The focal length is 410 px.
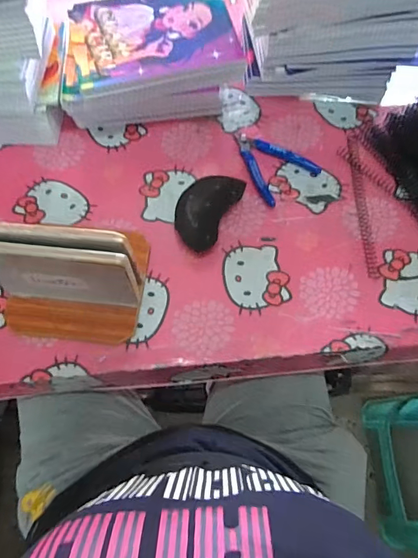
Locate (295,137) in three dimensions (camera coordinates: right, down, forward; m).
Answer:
(0.117, -0.191, 0.557)

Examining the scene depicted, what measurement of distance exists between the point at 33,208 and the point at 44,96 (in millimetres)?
139

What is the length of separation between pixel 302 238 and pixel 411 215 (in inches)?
5.48

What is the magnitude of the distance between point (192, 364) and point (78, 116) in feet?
1.136

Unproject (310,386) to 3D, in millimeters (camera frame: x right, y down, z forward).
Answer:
(128, 136, 519)

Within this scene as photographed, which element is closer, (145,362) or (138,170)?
(145,362)

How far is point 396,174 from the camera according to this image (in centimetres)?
52.8

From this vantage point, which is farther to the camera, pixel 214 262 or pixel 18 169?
pixel 18 169

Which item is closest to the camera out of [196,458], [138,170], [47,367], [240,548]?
[240,548]

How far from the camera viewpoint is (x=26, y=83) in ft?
1.548

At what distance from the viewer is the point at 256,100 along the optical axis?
1.920 feet

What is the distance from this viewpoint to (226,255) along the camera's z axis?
490 millimetres

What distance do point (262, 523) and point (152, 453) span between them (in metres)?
0.184

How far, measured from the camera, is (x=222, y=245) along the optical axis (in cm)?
49.3

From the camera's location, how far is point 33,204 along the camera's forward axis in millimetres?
521

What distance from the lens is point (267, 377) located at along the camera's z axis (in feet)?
1.652

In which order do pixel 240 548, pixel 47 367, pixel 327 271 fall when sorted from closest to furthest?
pixel 240 548, pixel 47 367, pixel 327 271

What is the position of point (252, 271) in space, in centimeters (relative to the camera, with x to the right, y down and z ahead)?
(5.1, -0.9, 48.4)

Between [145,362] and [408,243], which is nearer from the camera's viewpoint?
[145,362]

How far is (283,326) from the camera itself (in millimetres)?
457

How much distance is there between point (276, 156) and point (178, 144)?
13.2 centimetres

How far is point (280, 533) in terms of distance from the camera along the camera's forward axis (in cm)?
23.7

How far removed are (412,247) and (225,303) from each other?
0.233 meters
